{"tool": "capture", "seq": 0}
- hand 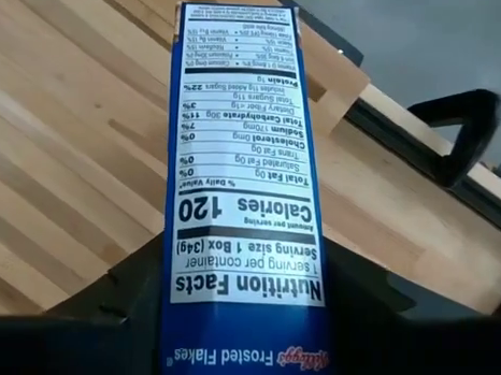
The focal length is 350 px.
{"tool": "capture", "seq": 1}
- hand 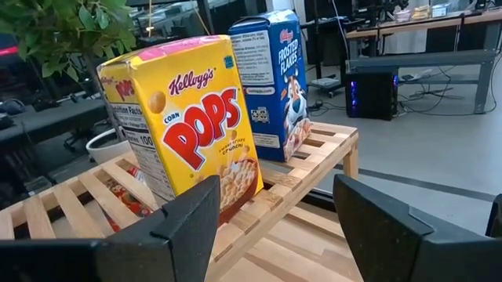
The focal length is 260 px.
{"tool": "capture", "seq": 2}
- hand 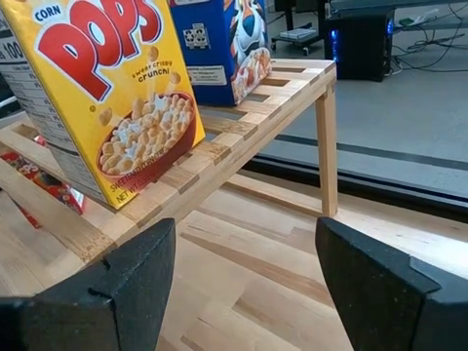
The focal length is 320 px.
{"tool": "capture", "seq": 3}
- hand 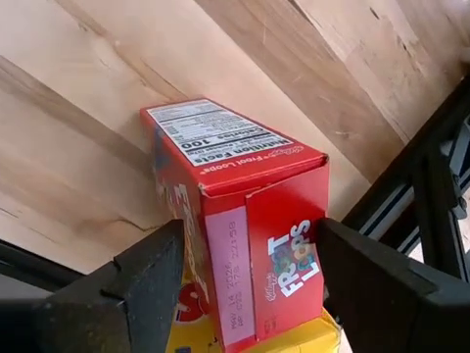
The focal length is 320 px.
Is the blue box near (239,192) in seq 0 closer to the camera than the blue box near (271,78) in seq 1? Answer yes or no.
Yes.
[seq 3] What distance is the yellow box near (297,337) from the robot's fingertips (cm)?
4.9 centimeters.
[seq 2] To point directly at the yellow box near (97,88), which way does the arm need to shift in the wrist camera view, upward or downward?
Up.
